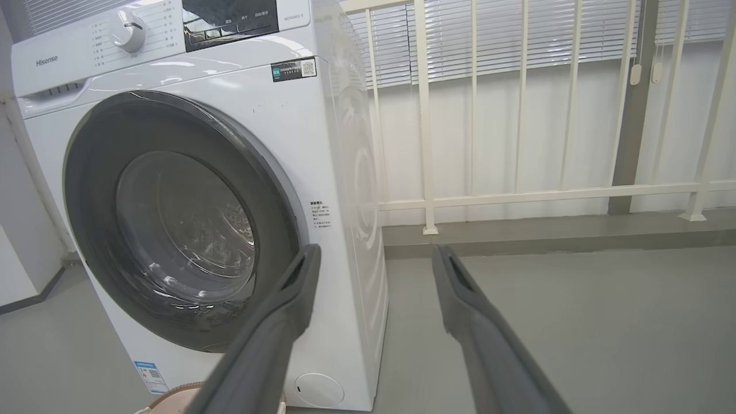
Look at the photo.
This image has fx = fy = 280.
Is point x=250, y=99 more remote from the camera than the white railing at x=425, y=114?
nope
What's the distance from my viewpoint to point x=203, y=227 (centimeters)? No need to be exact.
54 cm
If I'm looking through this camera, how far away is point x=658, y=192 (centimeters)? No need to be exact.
112 cm
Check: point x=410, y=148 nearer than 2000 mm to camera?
yep
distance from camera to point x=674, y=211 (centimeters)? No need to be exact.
117 cm
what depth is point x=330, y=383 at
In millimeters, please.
555 mm
